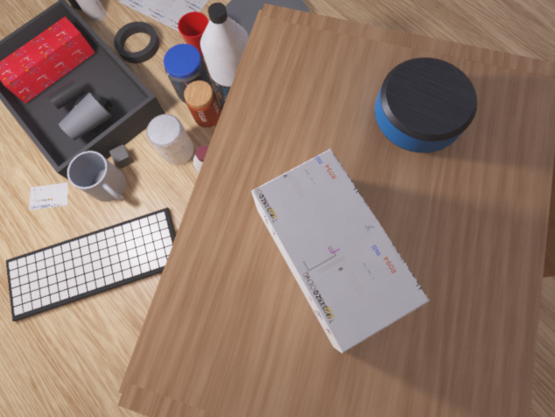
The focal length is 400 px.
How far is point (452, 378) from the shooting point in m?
0.325

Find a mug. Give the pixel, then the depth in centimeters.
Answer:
(91, 172), 87.2 centimeters

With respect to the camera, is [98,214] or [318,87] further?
[98,214]

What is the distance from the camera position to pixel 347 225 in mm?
297

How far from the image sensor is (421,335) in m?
0.334

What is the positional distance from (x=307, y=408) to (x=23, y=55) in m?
0.988

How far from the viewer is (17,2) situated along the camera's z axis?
1.032 m

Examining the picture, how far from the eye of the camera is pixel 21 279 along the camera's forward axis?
82.3 centimetres

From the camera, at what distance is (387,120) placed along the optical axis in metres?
0.355

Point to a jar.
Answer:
(185, 67)

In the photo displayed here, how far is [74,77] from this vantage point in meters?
0.961

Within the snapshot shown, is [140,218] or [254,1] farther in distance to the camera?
[254,1]

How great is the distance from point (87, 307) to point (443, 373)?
2.374 ft

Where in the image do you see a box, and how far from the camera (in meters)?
(43,60), 0.892 meters

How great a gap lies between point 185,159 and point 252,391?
25.04 inches

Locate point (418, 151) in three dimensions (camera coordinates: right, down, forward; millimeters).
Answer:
(129, -53, 367)

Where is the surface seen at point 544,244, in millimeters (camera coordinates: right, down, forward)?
(230, 31, 349)

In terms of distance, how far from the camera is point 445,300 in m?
0.340

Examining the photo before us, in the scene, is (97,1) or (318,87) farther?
(97,1)

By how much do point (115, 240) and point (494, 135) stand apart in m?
0.730
